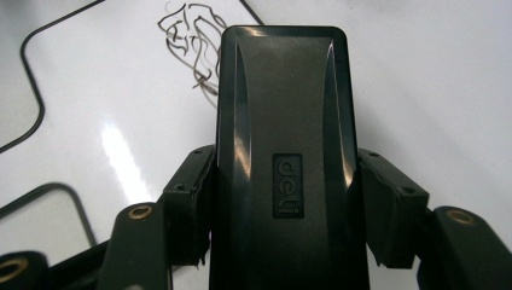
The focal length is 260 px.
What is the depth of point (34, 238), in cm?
15.2
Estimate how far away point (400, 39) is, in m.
0.183
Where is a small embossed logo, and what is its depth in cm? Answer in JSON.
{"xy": [289, 192], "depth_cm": 7.4}
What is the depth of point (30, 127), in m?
0.177
